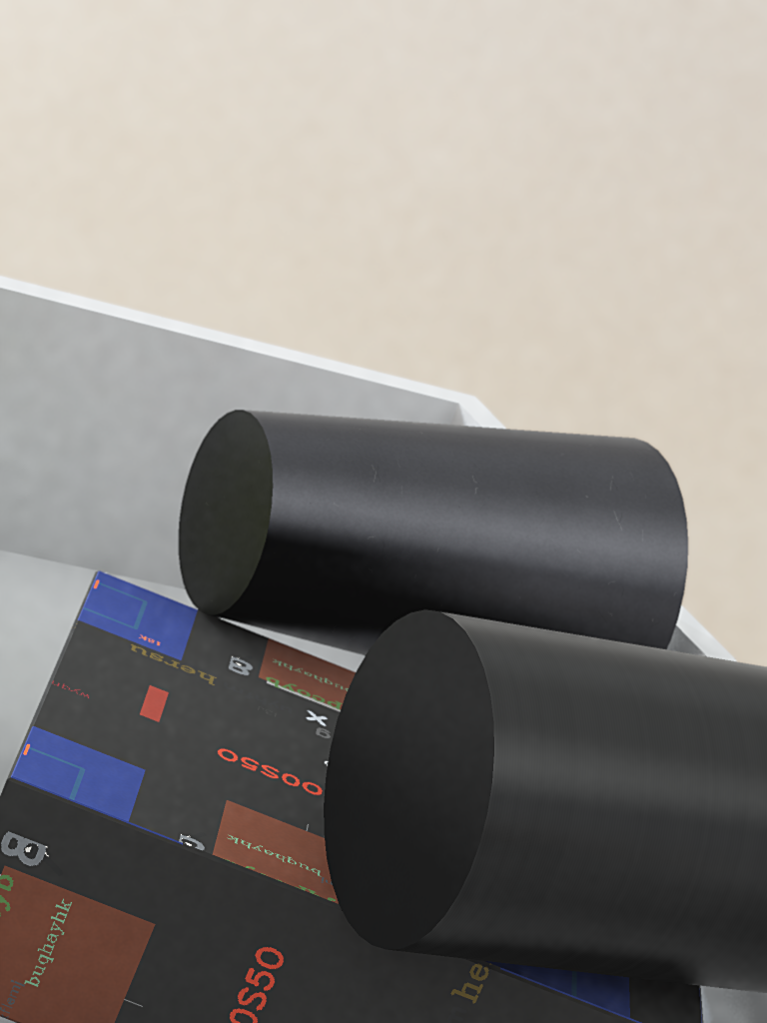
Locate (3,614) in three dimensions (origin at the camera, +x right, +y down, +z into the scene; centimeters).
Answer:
(-9.8, 2.7, 91.4)

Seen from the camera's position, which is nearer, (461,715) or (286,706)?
(461,715)

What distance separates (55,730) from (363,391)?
0.272m

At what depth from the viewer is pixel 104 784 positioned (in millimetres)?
711

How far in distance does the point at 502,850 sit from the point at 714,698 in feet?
0.196

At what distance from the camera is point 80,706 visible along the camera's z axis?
74.3cm

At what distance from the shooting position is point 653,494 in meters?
0.844

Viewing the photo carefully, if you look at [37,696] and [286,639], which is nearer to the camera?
[37,696]

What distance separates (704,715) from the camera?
68.7 cm

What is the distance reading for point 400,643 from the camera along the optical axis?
2.283ft

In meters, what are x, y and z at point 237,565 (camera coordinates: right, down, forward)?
(-0.033, 0.012, 0.810)

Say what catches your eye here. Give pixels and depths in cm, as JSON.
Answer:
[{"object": "cup", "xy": [430, 528], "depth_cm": 81.5}]

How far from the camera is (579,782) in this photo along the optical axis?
0.666m

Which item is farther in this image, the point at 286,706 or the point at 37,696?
the point at 37,696

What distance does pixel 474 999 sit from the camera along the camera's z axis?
0.705 meters

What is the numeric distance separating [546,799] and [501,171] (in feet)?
2.165

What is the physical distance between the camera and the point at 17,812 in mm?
698

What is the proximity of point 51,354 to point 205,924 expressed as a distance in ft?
0.885
